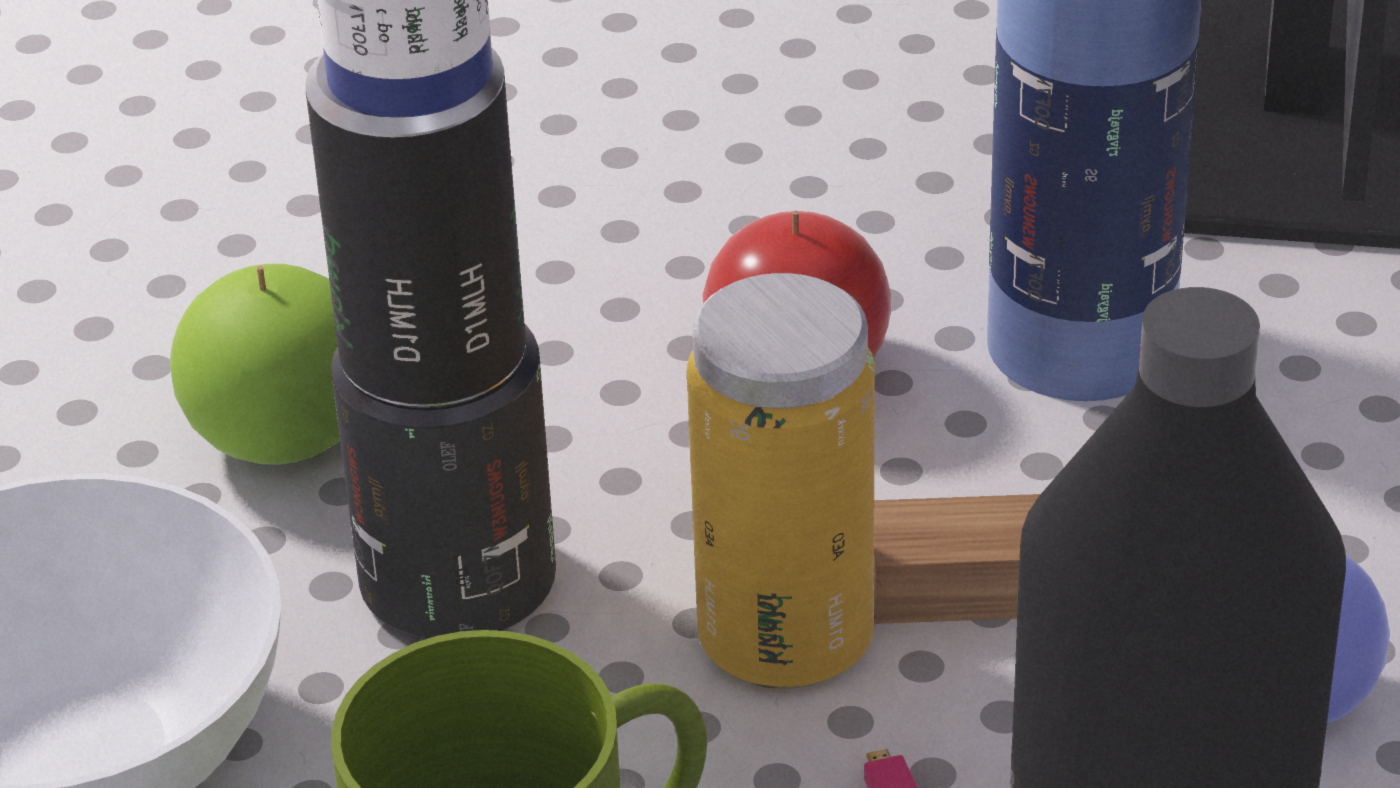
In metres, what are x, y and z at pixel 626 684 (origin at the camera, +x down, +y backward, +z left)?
(0.105, -1.205, 0.027)

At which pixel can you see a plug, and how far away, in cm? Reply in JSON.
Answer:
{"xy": [887, 771], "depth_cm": 115.5}

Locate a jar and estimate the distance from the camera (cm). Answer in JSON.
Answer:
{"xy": [782, 479], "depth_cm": 113.1}

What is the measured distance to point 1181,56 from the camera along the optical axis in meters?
1.234

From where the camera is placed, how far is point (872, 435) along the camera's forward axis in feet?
3.774

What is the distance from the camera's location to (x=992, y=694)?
1.195 metres

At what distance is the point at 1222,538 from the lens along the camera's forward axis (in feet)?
2.840

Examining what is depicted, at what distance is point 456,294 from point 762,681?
185 millimetres

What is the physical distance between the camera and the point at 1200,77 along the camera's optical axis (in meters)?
1.478

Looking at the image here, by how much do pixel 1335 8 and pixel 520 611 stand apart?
52.8cm

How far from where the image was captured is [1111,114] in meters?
1.235

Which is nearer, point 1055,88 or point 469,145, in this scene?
point 469,145

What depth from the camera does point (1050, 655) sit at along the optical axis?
899mm

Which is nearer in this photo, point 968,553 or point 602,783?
point 602,783

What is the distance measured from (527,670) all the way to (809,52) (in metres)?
0.508

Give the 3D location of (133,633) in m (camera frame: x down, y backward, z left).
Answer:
(0.087, -1.214, 0.206)

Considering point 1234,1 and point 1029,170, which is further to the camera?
point 1234,1

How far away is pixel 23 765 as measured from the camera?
117.6 centimetres

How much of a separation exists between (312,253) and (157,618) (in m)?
0.248
